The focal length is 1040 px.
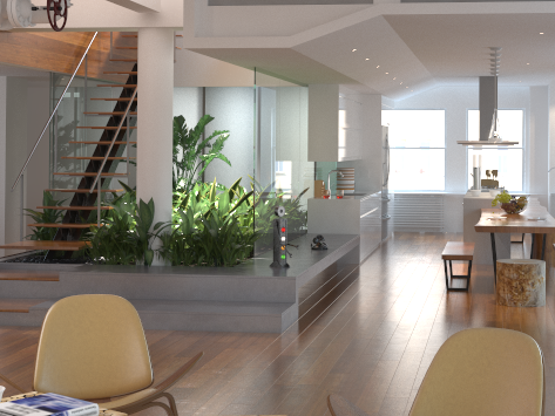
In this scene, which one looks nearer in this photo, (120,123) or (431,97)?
(120,123)

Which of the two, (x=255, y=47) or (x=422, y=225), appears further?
(x=422, y=225)

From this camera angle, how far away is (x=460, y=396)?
4.16m

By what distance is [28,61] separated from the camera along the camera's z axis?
10.7 metres

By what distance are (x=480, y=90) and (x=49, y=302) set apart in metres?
8.21

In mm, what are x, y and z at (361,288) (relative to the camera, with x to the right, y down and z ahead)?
(881, 836, 10846)

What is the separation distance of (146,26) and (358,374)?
433cm

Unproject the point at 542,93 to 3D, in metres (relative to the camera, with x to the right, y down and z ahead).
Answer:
(4.52, -1.95, 17.38)

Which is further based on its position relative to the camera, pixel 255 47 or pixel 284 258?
pixel 284 258

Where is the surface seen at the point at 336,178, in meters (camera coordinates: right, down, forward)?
(0.89, -0.44, 15.68)

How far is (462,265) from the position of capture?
1292 cm

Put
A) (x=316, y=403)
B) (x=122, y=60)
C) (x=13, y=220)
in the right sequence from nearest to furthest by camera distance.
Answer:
(x=316, y=403)
(x=122, y=60)
(x=13, y=220)

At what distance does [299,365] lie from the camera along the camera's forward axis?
7132 mm

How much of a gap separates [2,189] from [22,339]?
5711 millimetres

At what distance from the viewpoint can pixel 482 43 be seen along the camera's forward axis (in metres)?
10.3

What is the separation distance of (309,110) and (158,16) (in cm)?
386

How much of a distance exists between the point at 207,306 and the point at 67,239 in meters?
2.52

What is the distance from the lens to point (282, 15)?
331 inches

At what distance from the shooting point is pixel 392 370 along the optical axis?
692 cm

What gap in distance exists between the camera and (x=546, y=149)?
17428 mm

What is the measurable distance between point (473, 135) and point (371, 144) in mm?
3110

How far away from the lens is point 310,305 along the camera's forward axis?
9759mm

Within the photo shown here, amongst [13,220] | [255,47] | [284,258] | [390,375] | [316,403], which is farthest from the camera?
[13,220]
